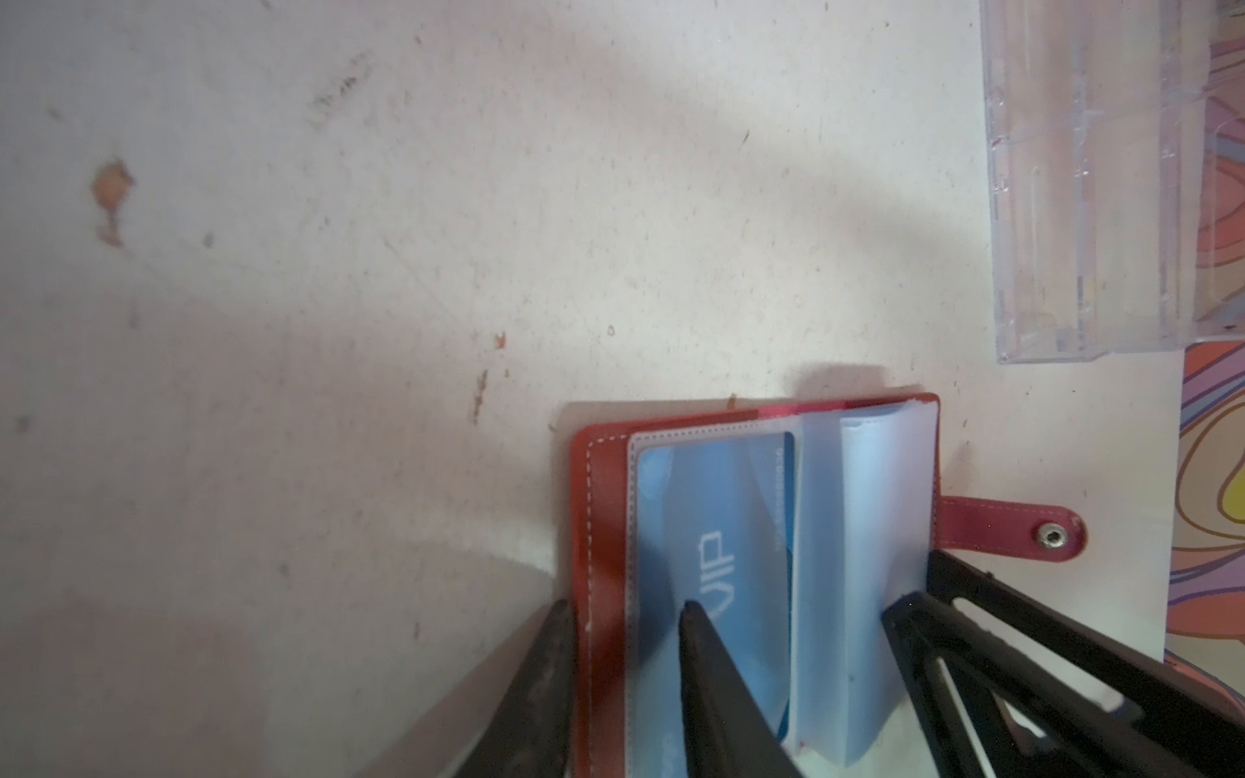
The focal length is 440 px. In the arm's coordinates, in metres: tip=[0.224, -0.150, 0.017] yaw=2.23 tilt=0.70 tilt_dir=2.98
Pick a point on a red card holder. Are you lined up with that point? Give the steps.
Red card holder: pixel (979, 525)
Going straight down, the gripper lands at: (617, 629)
Offset right in the image ≈ 0.159 m
Offset up in the image ≈ -0.002 m
Image right, in the arm's axes = (cos(yaw), sin(yaw)) = (cos(2.23), sin(2.23)) = (-0.612, 0.790)
Image up, in the arm's axes = (-sin(yaw), cos(yaw)) = (-0.790, -0.612)
Move = offset right × image right + offset up × image up = 0.159 × (-0.612, 0.790) + (-0.002) × (-0.790, -0.612) = (-0.096, 0.127) m
Target = tip + move = (0.224, -0.150) + (-0.096, 0.127) = (0.128, -0.023) m
Distance to move = √((-0.096)² + 0.127²) = 0.159 m
Lined up (within 0.02 m)? 0.159 ≥ 0.02, so no
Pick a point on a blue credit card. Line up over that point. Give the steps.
Blue credit card: pixel (715, 493)
Going straight down, the gripper lands at: (617, 629)
Offset right in the image ≈ 0.027 m
Offset up in the image ≈ 0.026 m
Image right, in the arm's axes = (cos(yaw), sin(yaw)) = (cos(2.23), sin(2.23)) = (-0.612, 0.790)
Image up, in the arm's axes = (-sin(yaw), cos(yaw)) = (-0.790, -0.612)
Move = offset right × image right + offset up × image up = 0.027 × (-0.612, 0.790) + 0.026 × (-0.790, -0.612) = (-0.037, 0.005) m
Target = tip + move = (0.224, -0.150) + (-0.037, 0.005) = (0.187, -0.145) m
Distance to move = √((-0.037)² + 0.005²) = 0.037 m
Lined up before the move (within 0.02 m)? 0.037 ≥ 0.02, so no
